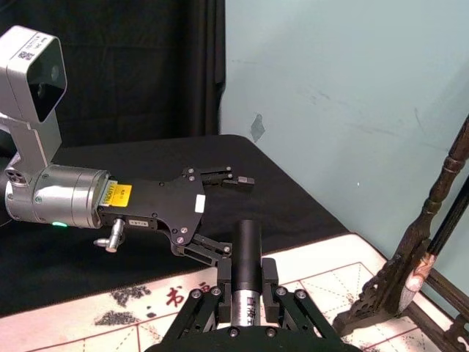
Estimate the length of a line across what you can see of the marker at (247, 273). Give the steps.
Actual size ≈ 1.7 cm
Edges: (231, 273), (261, 273)
Size in pixels = 261 − 231 = 30 px
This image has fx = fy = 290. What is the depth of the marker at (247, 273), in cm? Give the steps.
Depth = focal length × actual size / size in pixels = 290 × 1.7 / 30 = 16.4 cm
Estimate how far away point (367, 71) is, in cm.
40.2
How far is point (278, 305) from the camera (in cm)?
14.1
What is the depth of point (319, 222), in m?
0.463
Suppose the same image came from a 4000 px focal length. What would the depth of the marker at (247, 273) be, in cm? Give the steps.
Depth = focal length × actual size / size in pixels = 4000 × 1.7 / 30 = 226.7 cm
